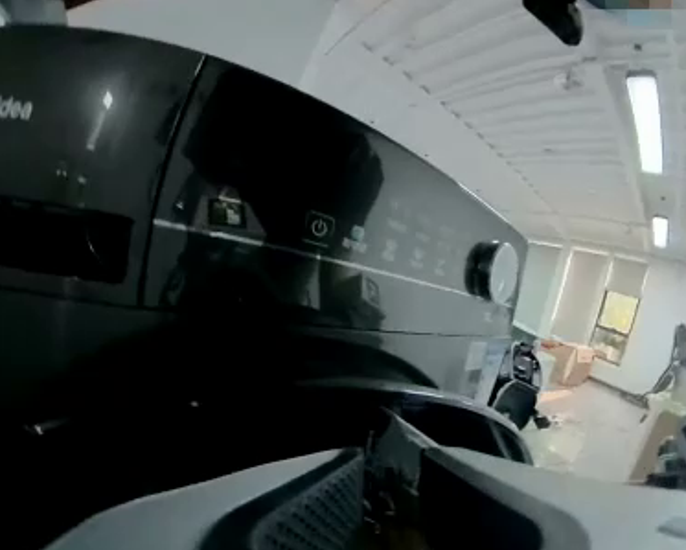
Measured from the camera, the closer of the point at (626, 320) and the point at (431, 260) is the point at (431, 260).
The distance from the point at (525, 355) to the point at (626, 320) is 4.14 m.
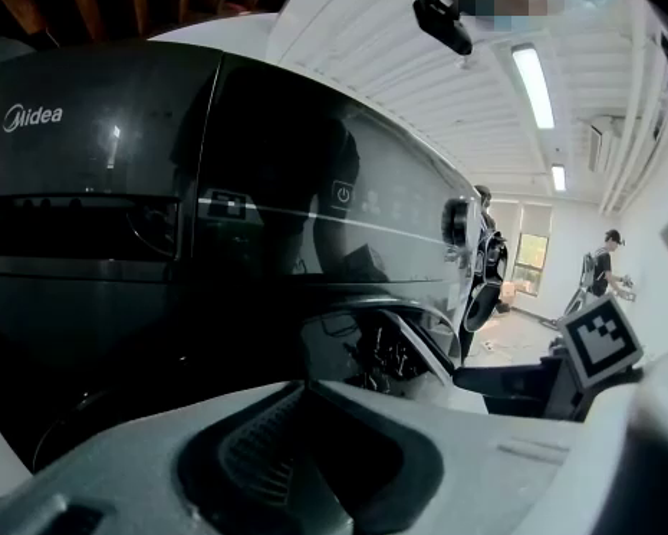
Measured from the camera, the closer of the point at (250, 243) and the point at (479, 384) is the point at (250, 243).
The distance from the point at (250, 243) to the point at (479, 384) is 0.24 m.
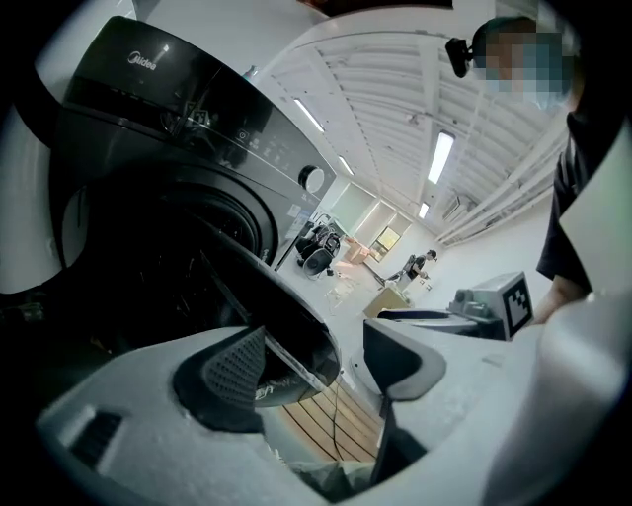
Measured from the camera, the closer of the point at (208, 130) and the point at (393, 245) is the point at (208, 130).
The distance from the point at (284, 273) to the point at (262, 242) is 1.70 m.
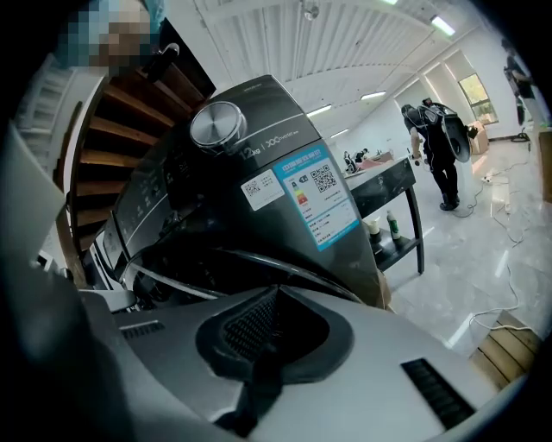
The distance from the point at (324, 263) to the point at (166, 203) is 0.22 m.
